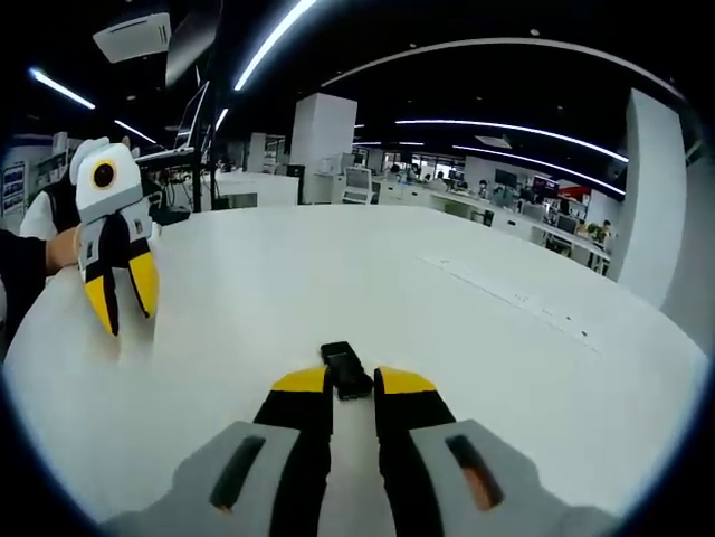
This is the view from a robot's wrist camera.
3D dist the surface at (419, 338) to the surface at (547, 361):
0.119 m
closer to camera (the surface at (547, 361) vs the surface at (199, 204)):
the surface at (547, 361)
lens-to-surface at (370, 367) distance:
0.121 m
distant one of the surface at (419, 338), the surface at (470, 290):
the surface at (470, 290)
